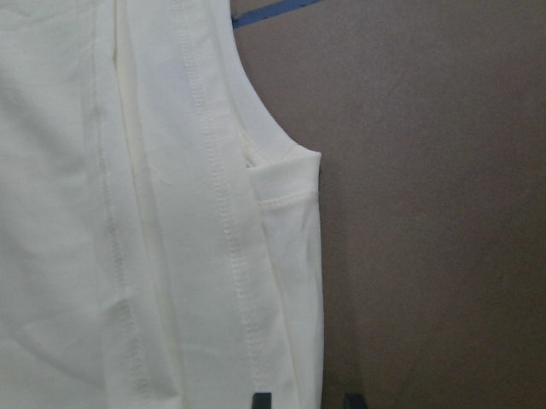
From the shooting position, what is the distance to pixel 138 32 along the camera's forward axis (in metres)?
0.259

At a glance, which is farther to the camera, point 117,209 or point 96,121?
point 96,121

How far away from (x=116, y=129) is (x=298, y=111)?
4.24 inches

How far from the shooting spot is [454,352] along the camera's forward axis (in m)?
0.168

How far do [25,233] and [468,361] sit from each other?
0.231 m

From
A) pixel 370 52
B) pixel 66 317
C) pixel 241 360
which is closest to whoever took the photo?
pixel 241 360

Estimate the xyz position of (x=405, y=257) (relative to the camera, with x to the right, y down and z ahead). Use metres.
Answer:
(0.062, 0.026, 0.185)

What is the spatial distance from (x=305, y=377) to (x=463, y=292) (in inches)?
3.12

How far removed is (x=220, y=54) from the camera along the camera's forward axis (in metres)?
0.238

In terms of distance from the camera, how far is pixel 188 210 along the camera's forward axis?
0.208 m

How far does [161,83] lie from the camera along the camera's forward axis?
0.780 feet

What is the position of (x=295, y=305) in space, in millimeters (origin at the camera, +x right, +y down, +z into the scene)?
(10, 47, 180)

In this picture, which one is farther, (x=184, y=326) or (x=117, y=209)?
(x=117, y=209)

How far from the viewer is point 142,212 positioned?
0.697 feet

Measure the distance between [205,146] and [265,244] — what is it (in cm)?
6.7

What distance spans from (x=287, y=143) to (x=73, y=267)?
13.0 cm

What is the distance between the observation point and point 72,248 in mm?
210

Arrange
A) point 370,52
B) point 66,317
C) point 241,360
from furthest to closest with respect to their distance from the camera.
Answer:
point 370,52, point 66,317, point 241,360

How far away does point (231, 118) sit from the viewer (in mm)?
222

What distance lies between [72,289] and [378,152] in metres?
0.173

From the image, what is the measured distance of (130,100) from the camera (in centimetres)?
23.9

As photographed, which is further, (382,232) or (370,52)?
(370,52)

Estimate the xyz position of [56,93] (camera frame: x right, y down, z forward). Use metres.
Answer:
(-0.136, -0.069, 0.246)
